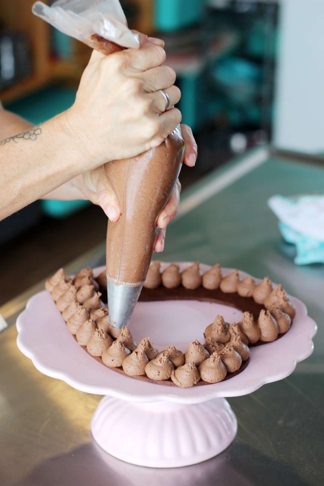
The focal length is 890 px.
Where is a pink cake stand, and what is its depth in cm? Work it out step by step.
Location: (150, 404)
Opposite edges: (19, 348), (291, 372)
Size in the image = sqrt((291 - 19)^2 + (372 - 348)^2) = 273 px
Real size ≈ 25.6 cm
Depth = focal length * real size / size in the image = 890 * 25.6 / 273 = 83.5 cm
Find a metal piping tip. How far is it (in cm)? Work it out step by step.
Location: (121, 303)
Opposite edges: (117, 328), (124, 283)
Size in the image = sqrt((124 - 117)^2 + (328 - 283)^2) = 46 px
Real size ≈ 4.3 cm
Depth = focal length * real size / size in the image = 890 * 4.3 / 46 = 83.2 cm
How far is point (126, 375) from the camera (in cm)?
79.0
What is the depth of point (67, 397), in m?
0.908
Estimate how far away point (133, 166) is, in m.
0.768
